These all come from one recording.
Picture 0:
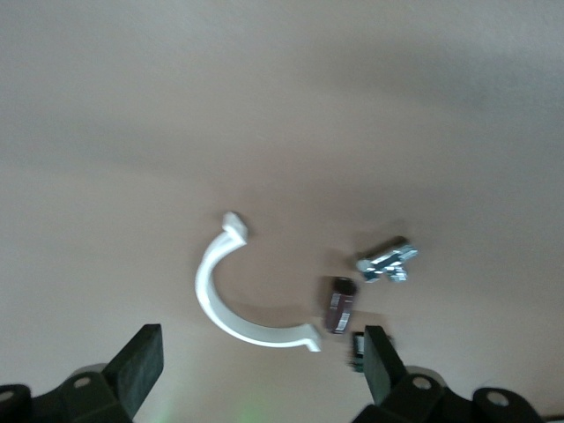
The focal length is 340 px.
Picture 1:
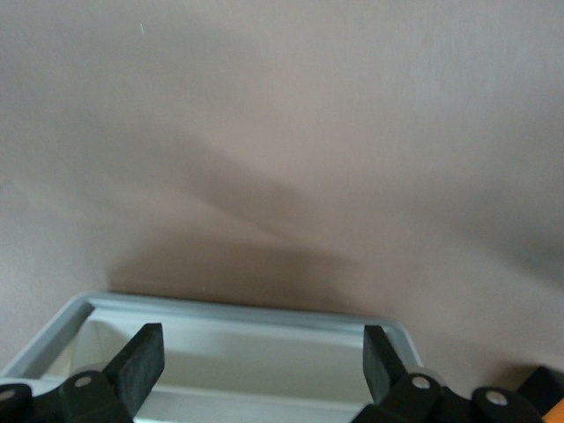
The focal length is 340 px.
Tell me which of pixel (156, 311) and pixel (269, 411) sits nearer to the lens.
pixel (269, 411)
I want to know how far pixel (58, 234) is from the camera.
0.286 meters
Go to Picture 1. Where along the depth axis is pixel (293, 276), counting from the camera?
0.287 meters
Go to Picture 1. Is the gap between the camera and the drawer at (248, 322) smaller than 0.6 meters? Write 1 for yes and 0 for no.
1
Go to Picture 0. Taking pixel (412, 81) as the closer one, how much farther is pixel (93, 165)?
0.053 meters
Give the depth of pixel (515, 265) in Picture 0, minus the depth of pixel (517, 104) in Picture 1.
0.139 meters
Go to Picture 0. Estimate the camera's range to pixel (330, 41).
0.267 meters
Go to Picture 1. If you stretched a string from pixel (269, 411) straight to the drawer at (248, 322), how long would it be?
0.078 meters
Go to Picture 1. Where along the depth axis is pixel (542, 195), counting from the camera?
0.244 meters
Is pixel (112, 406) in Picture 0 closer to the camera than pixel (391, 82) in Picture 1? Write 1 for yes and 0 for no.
1
